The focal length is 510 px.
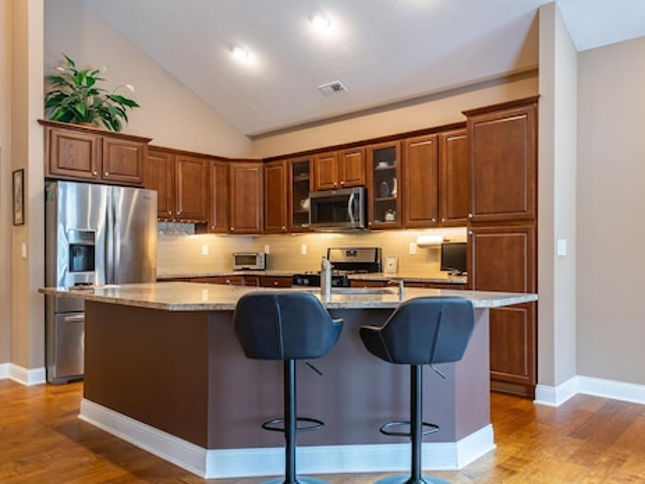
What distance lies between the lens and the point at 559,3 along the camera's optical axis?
12.2ft

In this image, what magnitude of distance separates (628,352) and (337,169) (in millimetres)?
3308

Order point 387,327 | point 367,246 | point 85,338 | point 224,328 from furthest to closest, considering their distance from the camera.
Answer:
point 367,246 → point 85,338 → point 224,328 → point 387,327

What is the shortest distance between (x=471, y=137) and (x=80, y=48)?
4.21m

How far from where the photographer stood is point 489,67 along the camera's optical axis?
455 centimetres

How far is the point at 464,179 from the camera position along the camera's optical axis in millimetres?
4576

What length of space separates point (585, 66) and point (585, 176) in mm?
894

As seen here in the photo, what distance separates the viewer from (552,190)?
3.72 metres

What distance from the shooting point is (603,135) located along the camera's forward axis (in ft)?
13.0

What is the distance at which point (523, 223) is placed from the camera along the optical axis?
3.92 metres

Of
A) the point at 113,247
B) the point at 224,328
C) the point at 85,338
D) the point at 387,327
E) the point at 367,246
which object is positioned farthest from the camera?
the point at 367,246

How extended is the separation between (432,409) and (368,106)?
3.90 meters

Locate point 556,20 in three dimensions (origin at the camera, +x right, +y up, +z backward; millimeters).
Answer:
(1731, 1636, -3737)

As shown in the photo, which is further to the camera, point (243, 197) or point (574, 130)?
point (243, 197)

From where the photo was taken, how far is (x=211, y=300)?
2.42 m

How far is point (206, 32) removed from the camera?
18.0ft

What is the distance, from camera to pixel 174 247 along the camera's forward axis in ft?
20.8

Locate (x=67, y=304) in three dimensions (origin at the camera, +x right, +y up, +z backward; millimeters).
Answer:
(-2195, -545, -4578)

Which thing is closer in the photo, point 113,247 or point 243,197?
point 113,247

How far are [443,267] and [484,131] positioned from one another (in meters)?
1.33

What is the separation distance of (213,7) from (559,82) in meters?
3.29

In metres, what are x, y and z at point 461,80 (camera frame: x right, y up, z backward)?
(1.32, 1.53, -4.83)
